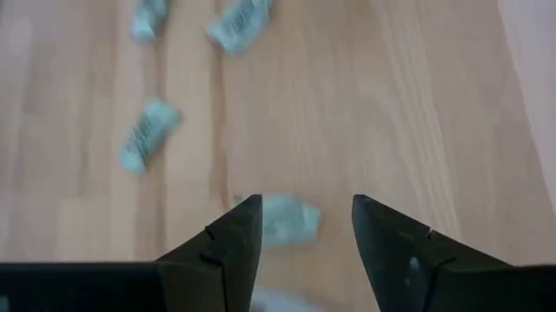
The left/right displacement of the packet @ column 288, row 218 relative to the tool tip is 0.5 cm to the left.
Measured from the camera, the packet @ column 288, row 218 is 18.0 cm away.
